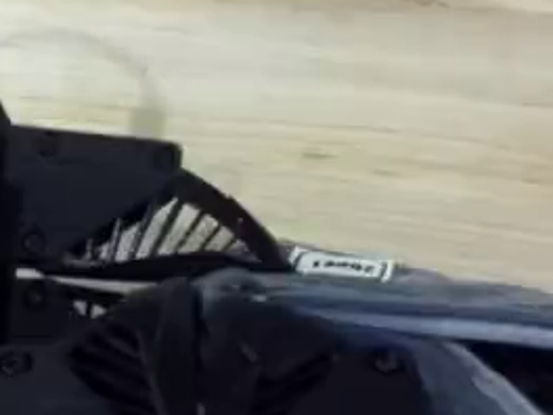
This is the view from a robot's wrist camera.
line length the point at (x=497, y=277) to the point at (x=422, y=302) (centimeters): 10
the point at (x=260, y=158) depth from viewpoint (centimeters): 35
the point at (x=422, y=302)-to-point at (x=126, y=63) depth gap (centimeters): 16
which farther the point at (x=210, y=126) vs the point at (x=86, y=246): point at (x=210, y=126)
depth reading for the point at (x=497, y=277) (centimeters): 31
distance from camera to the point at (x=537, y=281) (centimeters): 30
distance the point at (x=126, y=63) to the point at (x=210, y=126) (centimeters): 6
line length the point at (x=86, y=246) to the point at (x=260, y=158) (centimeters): 14
